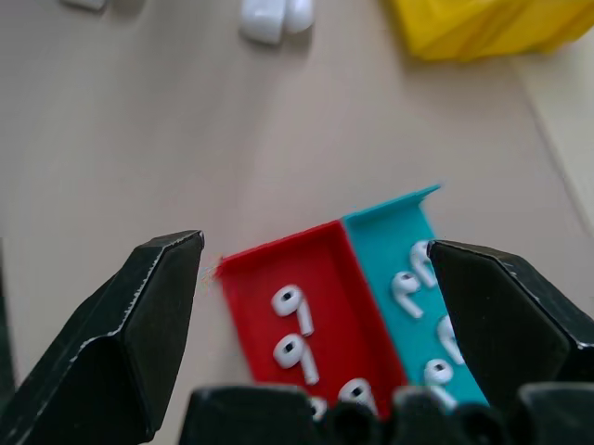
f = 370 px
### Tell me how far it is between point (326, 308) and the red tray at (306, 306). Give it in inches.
0.5 inches

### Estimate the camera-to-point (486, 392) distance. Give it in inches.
3.0 inches

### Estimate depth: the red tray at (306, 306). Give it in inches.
7.8 inches

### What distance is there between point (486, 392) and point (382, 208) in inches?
5.5 inches

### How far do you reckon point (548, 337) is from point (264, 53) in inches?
9.4 inches

